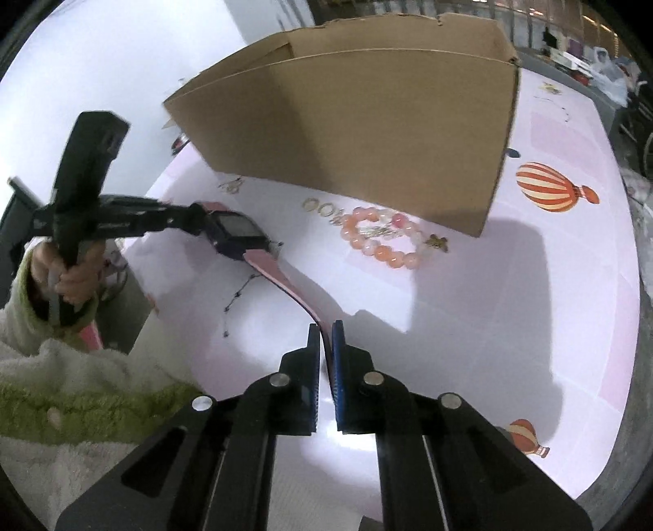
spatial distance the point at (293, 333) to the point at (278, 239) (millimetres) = 77
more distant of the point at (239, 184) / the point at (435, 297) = point at (239, 184)
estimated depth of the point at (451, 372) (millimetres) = 114
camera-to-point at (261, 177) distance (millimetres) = 234
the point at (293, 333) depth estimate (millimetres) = 153
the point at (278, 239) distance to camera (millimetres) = 192
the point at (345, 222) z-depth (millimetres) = 179
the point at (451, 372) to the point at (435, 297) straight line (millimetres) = 45
